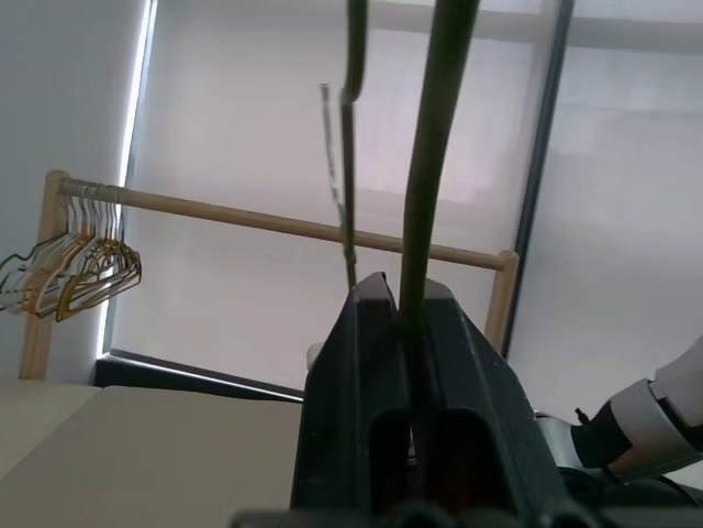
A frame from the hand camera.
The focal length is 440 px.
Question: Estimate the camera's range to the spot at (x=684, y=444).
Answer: Approx. 0.327 meters.

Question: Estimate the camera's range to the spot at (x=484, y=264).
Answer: Approx. 0.827 meters.

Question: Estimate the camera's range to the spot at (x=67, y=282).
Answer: Approx. 0.665 meters.

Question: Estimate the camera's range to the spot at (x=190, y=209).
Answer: Approx. 0.772 meters.

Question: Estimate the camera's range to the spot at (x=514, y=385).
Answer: Approx. 0.068 meters.

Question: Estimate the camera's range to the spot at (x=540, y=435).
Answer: Approx. 0.066 meters.

